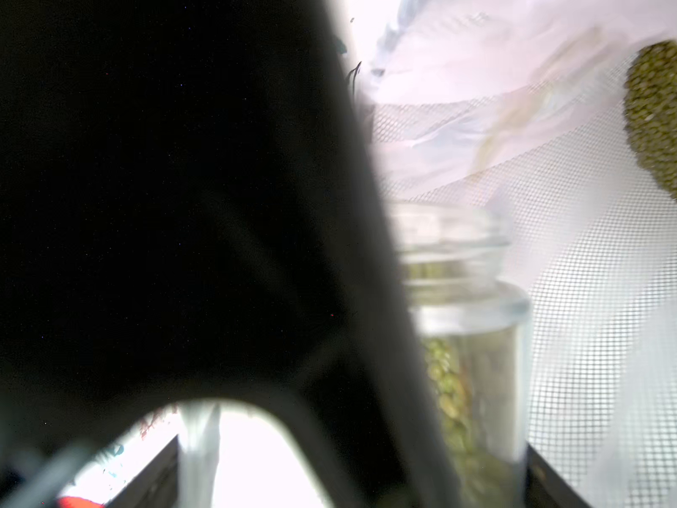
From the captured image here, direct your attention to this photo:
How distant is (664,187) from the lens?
21.5cm

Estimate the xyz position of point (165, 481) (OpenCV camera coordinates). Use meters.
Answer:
(-0.036, 0.044, 0.059)

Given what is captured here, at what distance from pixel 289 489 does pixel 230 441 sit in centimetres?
1.6

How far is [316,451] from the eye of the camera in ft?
0.24

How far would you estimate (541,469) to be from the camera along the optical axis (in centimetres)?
6.4

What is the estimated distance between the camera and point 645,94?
0.19 metres

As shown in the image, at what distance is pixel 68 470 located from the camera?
0.379 ft

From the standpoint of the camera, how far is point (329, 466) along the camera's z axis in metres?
0.09

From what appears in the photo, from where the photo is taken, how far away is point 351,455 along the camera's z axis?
7.0cm

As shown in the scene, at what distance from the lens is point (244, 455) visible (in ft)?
0.20

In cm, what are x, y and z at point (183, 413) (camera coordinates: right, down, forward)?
(-3.6, 3.5, 6.6)
